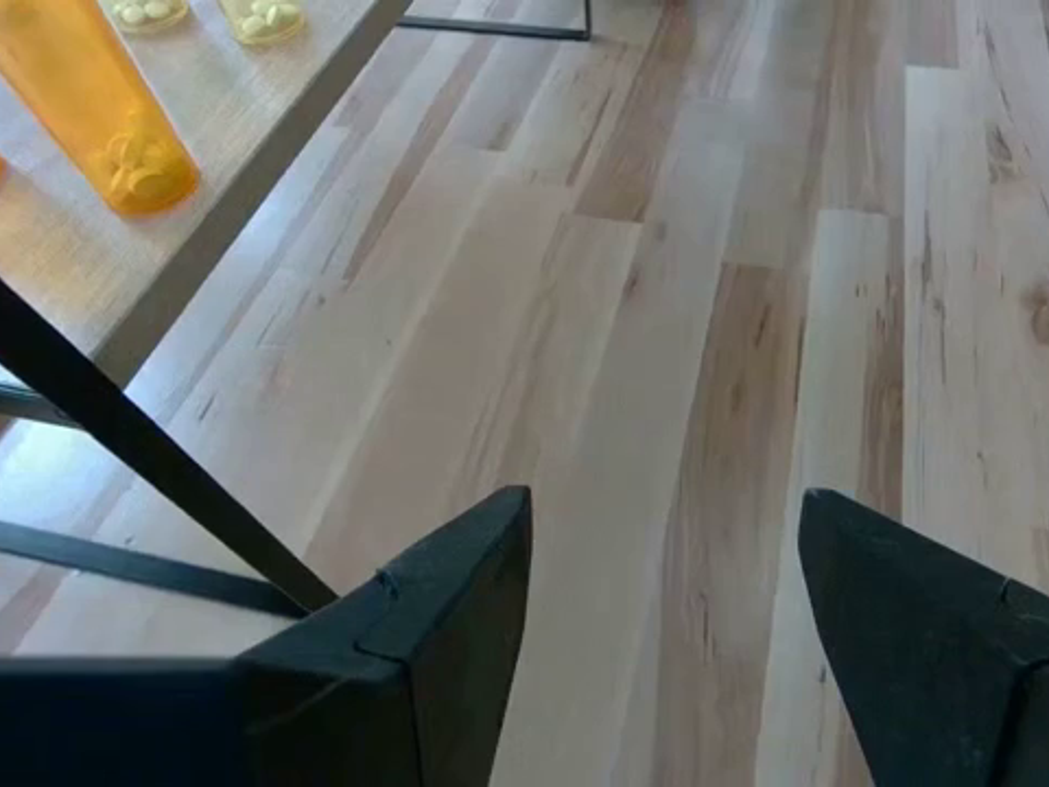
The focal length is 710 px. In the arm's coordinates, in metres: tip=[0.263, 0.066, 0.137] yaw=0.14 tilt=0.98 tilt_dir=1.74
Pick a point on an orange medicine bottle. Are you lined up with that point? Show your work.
Orange medicine bottle: pixel (49, 42)
Where the gripper would land if lowered vertically: (669, 734)
Error right in the image ≈ -0.125 m
Error up in the image ≈ 0.095 m
Image right, in the arm's axes = (cos(yaw), sin(yaw)) = (cos(0.14), sin(0.14)) = (0.990, 0.140)
Image up, in the arm's axes = (-sin(yaw), cos(yaw)) = (-0.140, 0.990)
Move = error right * image right + error up * image up = -0.125 * (0.990, 0.140) + 0.095 * (-0.140, 0.990) = (-0.137, 0.077) m
New position = tip + move = (0.263, 0.066) + (-0.137, 0.077) = (0.126, 0.143) m
Distance to move = sqrt((-0.137)^2 + 0.077^2) = 0.157 m
Lined up (within 0.02 m)? 0.157 >= 0.02, so no
